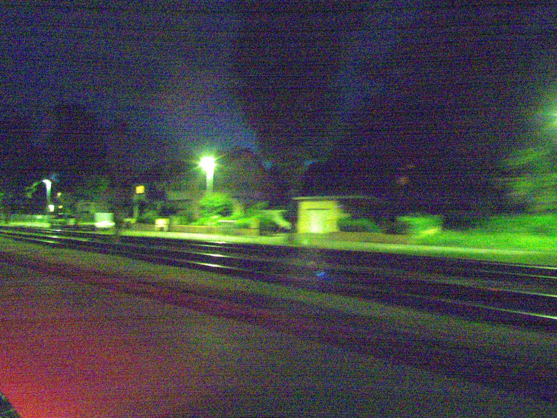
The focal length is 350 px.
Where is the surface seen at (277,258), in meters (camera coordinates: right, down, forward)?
(-0.05, 1.76, 12.69)

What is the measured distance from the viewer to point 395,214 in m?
36.5

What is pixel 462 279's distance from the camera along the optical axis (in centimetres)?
878

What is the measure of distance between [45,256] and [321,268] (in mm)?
9352

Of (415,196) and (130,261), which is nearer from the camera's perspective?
(130,261)

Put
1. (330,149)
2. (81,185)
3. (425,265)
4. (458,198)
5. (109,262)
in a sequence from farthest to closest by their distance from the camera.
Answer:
(458,198), (81,185), (330,149), (425,265), (109,262)

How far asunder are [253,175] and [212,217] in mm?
14204

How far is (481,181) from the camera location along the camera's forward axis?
92.0ft

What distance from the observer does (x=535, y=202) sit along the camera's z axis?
2196 cm

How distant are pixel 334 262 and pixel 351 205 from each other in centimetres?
1950

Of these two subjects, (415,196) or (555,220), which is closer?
(555,220)

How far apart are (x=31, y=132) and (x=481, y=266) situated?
169 ft

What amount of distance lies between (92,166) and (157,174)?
21.5m

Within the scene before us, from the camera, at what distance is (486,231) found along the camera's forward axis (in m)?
23.0

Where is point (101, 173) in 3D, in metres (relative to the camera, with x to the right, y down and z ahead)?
(-16.26, -3.13, 30.89)

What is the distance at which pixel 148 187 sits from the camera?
164 ft

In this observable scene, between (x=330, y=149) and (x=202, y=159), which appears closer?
(x=330, y=149)

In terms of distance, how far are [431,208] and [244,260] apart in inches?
925

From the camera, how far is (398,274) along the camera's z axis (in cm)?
954

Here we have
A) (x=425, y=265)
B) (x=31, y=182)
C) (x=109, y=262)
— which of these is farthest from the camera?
(x=31, y=182)

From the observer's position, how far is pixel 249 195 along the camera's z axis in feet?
139

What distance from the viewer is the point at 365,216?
27.4 m

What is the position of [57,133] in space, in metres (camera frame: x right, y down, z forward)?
(-19.49, -6.49, 29.45)
